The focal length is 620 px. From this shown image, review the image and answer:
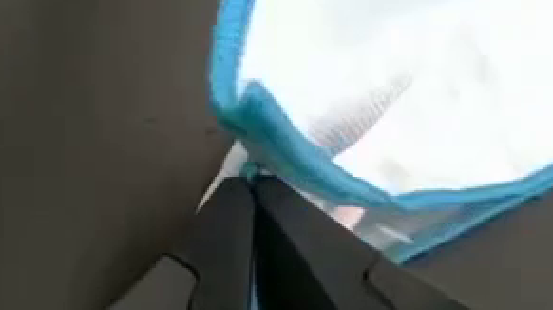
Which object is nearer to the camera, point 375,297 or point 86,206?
point 375,297

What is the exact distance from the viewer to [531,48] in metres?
0.332

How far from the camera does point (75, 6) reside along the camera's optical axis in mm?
227

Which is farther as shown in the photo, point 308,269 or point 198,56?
point 198,56

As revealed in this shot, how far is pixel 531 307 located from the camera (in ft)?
0.761

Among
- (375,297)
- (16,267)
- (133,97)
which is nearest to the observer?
(375,297)

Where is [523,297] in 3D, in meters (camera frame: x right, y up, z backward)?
(0.084, -0.049, -0.233)

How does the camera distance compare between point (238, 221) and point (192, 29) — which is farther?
point (192, 29)

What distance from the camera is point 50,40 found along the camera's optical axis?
0.701ft

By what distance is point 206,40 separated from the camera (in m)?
0.245

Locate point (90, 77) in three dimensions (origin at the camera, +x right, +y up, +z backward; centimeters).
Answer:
(-6.7, 2.8, -21.2)

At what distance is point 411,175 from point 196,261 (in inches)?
7.21

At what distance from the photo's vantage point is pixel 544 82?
0.320 m

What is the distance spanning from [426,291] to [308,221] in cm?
2.1

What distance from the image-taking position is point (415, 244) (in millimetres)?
226

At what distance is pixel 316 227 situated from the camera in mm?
86

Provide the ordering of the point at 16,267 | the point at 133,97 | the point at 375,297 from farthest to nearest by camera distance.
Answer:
the point at 133,97 > the point at 16,267 > the point at 375,297

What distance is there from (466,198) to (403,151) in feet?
0.093

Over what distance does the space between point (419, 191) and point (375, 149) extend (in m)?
0.022

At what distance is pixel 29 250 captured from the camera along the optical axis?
0.169m

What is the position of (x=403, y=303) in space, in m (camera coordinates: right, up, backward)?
(0.013, -0.015, -0.067)

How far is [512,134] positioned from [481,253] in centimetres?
7.2

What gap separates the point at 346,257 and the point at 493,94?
241mm
